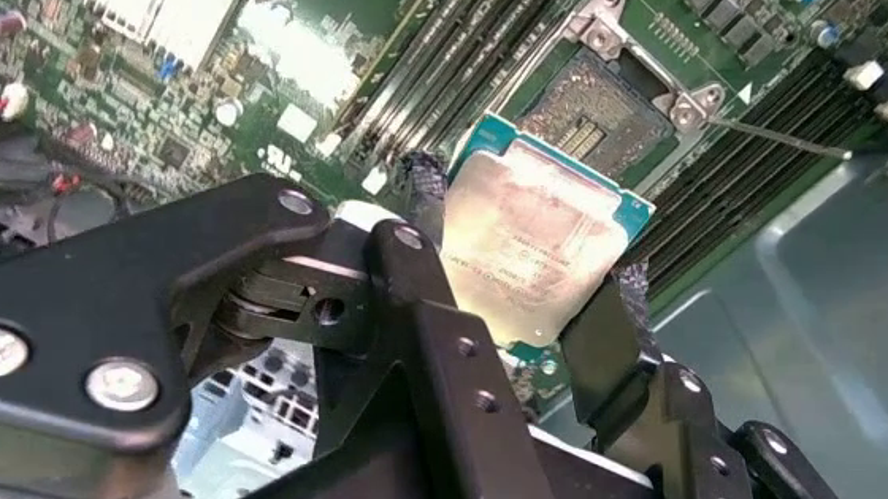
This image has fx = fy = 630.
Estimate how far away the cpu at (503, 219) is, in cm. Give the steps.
Real span ≈ 4.3 cm
Endpoints: (450, 179), (596, 289)
Span in pixels = √((596 − 450)² + (289 − 179)²) = 183 px
Distance from the camera = focal length × real span / span in pixels = 630 × 4.3 / 183 = 14.8 cm
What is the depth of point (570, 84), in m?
0.244
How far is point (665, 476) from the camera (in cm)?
9.4
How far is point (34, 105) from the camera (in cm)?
26.0
